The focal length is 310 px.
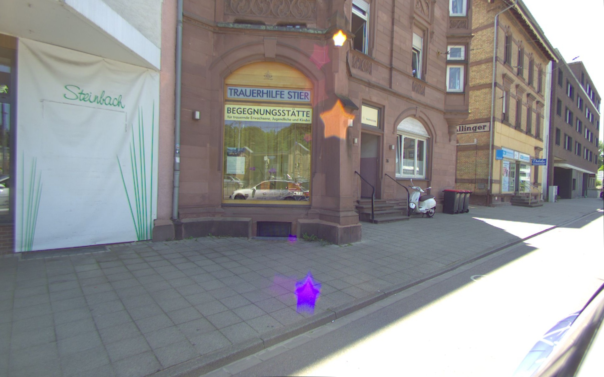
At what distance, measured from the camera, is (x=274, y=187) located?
7.94m

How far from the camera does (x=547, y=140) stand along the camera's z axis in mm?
29332

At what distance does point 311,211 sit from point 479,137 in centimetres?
1763

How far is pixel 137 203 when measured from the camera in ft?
19.8

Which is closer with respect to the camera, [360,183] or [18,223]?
[18,223]

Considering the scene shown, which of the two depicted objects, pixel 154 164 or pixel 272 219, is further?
pixel 272 219

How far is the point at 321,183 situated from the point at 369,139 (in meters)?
5.29

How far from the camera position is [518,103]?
73.0 feet

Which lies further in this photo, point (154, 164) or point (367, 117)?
point (367, 117)

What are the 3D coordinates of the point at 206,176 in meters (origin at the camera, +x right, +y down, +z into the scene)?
(-2.04, -0.19, 6.96)

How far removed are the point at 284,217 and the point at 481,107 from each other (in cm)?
1861

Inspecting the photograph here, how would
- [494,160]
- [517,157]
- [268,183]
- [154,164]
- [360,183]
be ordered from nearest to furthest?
[154,164] → [268,183] → [360,183] → [494,160] → [517,157]

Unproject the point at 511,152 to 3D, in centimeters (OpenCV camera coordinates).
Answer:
(1472, -217, 2150)

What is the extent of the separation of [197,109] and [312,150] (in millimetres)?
2737

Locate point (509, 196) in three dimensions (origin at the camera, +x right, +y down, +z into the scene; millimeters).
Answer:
(14423, 745, 21332)

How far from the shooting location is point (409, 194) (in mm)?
10989

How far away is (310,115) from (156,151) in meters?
3.50

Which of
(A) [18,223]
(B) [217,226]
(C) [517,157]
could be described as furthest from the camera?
(C) [517,157]

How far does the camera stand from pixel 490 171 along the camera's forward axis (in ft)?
64.6

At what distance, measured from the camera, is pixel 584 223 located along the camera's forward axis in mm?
12660

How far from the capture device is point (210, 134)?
23.0 ft

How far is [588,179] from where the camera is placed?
1926 inches

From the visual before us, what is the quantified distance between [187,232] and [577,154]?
48519 mm
